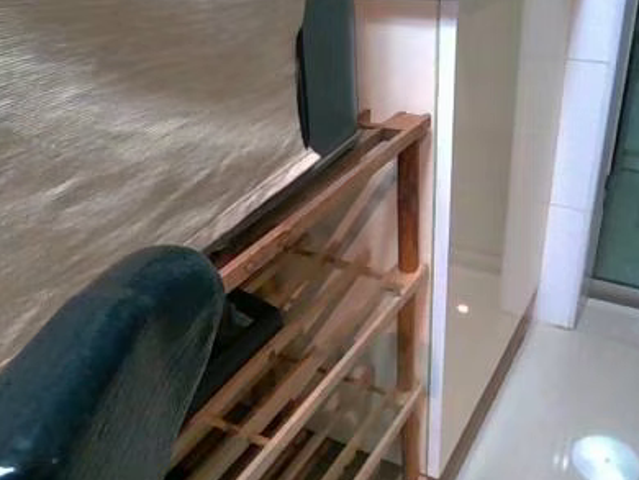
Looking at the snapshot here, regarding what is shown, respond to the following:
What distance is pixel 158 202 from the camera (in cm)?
37.1

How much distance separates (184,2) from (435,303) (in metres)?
0.53

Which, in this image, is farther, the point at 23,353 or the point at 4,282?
the point at 4,282

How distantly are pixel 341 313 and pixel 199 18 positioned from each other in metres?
0.44

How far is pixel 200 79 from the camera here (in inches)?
15.11

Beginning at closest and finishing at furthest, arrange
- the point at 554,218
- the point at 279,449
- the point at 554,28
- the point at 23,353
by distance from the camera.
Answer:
the point at 23,353, the point at 279,449, the point at 554,28, the point at 554,218

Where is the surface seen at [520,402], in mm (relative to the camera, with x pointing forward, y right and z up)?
(1107, 340, -275)

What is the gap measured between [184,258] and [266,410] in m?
0.52

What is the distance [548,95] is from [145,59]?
0.77m

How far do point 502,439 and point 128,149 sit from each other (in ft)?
2.90

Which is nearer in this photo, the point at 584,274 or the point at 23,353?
the point at 23,353

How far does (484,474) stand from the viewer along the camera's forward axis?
1.00 m

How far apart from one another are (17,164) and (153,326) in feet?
0.81

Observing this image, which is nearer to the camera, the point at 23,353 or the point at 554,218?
the point at 23,353

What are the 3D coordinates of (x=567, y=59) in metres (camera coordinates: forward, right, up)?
(1.033, 0.401, 0.292)

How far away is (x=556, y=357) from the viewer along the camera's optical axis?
118.7 cm

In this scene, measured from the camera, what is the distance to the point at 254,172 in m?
0.45

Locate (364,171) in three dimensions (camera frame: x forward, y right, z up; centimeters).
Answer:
(57.2, 3.9, 6.0)

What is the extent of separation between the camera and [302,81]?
0.48 meters

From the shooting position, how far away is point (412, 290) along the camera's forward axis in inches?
29.83

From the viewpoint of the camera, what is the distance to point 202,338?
9.9 cm

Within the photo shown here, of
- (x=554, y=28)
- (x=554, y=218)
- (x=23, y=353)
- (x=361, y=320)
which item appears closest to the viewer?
(x=23, y=353)

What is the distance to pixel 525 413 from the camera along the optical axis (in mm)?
1088
